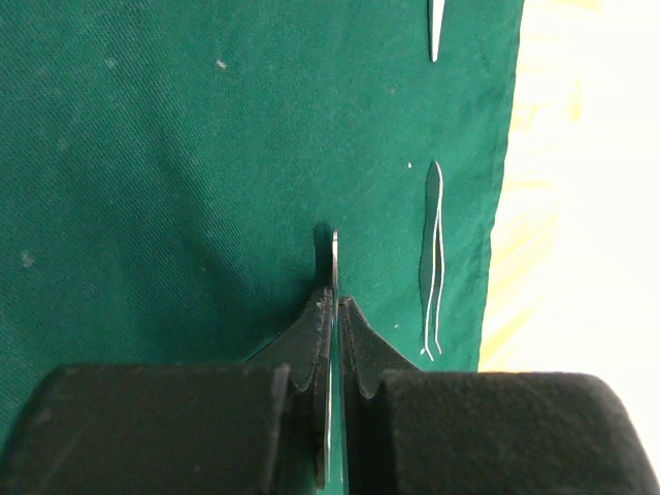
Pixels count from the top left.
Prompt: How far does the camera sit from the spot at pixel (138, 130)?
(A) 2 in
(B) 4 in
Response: B

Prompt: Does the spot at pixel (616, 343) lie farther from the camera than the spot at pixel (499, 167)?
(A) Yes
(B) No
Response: A

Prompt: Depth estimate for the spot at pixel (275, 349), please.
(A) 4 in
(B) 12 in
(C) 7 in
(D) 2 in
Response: A

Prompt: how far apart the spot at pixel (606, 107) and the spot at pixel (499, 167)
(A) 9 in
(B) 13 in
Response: A

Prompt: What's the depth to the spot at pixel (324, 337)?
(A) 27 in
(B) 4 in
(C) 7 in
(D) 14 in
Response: B

